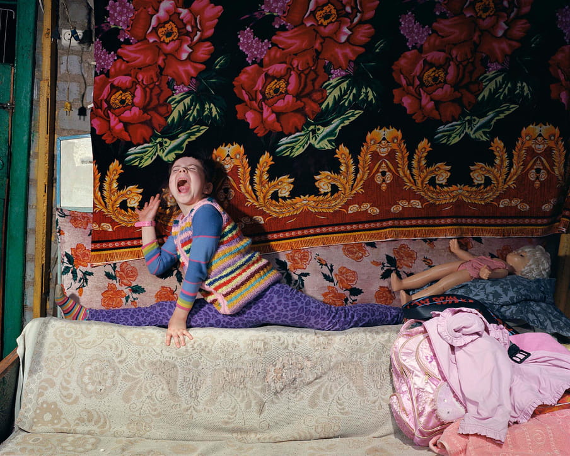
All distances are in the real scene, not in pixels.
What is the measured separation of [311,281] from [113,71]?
141cm

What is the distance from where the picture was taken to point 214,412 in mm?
2125

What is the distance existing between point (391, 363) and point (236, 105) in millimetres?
1400

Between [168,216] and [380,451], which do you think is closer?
[380,451]

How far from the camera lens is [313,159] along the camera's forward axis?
2.47 m

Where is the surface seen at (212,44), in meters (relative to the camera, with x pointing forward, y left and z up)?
(2.39, 0.35, 0.88)

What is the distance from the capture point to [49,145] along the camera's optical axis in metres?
2.48

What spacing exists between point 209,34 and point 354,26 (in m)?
0.69

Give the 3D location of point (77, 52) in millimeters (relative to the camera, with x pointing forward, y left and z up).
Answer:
(2498, 1040, 877)

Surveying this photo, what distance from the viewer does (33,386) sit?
2.18m

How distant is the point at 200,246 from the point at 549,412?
152 cm

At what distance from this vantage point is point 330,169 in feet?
8.16

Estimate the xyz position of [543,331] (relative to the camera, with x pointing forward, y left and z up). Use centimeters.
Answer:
(235, -122, -49)

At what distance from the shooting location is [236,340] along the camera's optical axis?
7.27 ft

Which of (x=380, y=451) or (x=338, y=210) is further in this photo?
(x=338, y=210)

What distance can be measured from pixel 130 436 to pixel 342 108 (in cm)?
177

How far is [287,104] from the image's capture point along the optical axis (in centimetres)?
243

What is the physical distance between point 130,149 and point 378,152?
1.22 meters

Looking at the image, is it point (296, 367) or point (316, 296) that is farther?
point (316, 296)

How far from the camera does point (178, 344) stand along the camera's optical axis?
220 cm

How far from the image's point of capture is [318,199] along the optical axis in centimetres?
251
